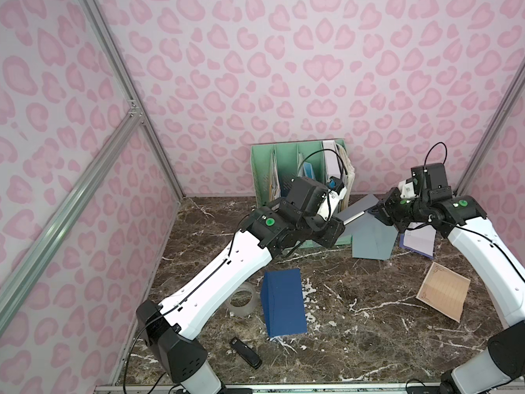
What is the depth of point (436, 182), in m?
0.594
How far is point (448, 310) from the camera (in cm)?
89.3
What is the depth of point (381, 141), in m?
1.092
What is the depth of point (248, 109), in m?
0.988
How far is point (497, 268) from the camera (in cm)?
47.1
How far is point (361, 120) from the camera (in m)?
1.028
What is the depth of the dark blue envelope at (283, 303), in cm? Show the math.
Physical size: about 12.7 cm
Endpoints: (263, 306), (303, 300)
Size in pixels = sqrt((303 - 263)^2 + (306 - 300)^2) = 40 px
Focal length: about 290 px
Distance from the camera = focal length * physical size / size in pixels = 290 * 12.7 / 40 = 92.1 cm
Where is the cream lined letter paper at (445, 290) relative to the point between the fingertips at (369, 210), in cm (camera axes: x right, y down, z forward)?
28.3, 25.6, 16.1
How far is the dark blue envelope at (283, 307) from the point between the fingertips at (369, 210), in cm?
40.6
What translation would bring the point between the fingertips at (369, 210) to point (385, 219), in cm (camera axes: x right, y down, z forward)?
2.1, 2.3, -7.8
